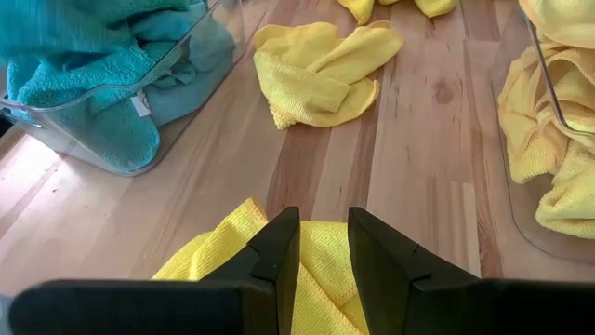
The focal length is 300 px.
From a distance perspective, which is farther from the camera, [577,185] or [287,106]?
[287,106]

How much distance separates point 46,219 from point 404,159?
331 millimetres

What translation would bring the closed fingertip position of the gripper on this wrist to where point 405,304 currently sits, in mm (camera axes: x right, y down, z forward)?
(12, 9, -47)

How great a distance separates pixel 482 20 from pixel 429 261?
436 millimetres

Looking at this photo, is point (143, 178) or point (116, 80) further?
point (143, 178)

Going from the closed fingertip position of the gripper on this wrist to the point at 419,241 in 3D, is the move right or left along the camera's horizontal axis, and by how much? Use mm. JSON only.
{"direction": "right", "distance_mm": 83}

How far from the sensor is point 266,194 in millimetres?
267

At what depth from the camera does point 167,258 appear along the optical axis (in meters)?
0.242

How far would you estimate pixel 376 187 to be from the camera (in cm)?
26.3

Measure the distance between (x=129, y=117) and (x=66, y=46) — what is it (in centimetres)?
7.2

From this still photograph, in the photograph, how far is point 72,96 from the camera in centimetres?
24.3

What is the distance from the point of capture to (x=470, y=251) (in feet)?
0.743

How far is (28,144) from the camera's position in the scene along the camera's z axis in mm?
324

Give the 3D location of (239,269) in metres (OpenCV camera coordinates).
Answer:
(-0.013, 0.020, 0.062)

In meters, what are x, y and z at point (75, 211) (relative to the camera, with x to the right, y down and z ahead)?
(-0.205, 0.037, 0.273)

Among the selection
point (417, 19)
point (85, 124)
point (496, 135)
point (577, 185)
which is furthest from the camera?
point (417, 19)

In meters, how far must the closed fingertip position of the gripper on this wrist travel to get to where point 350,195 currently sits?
0.155

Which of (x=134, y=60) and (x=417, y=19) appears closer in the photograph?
(x=134, y=60)

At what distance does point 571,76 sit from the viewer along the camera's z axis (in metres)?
0.213

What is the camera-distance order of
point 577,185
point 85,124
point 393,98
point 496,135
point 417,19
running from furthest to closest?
1. point 417,19
2. point 393,98
3. point 496,135
4. point 85,124
5. point 577,185

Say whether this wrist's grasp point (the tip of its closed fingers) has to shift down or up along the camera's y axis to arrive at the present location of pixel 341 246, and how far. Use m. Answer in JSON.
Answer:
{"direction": "down", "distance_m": 0.034}

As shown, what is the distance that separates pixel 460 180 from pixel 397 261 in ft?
0.746

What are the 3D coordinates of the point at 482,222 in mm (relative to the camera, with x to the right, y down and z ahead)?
(146, 41, 238)

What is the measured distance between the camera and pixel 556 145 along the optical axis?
206 mm

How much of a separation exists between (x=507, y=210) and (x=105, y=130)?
33.7cm

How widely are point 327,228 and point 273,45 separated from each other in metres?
0.242

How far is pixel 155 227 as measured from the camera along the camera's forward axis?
25.8cm
